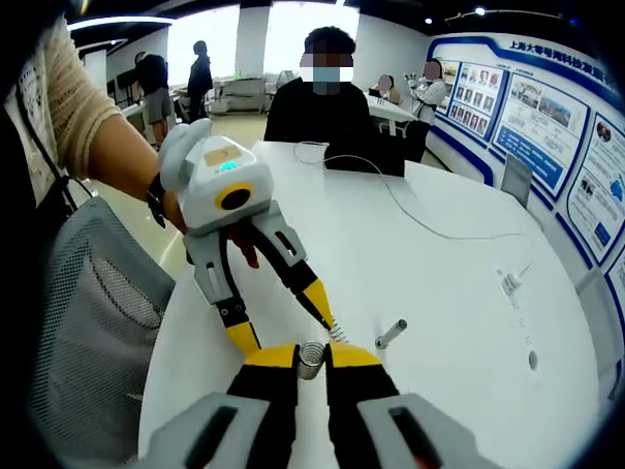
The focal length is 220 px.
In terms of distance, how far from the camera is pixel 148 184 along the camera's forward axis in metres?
0.195

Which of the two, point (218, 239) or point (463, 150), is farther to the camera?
point (463, 150)

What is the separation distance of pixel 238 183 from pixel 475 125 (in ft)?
10.752

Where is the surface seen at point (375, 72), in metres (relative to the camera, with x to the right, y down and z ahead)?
(1.199, -3.120, 3.221)

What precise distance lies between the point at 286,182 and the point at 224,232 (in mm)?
305

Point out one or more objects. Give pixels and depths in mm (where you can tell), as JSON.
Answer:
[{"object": "mesh chair", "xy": [102, 295]}, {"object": "seated person", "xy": [324, 110], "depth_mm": 819}]

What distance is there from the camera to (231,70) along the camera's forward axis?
328.0 centimetres

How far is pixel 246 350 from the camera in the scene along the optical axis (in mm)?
150

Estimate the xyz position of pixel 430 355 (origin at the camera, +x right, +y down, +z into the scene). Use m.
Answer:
(0.149, 0.152, 0.215)

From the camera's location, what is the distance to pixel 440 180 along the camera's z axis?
611mm

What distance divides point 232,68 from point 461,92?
4.148 m

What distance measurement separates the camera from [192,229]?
15.1cm

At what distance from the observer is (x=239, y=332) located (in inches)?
6.03

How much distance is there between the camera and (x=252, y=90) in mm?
3455

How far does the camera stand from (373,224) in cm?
39.1

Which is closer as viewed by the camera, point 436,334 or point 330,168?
point 436,334

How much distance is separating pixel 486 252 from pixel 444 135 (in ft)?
11.147
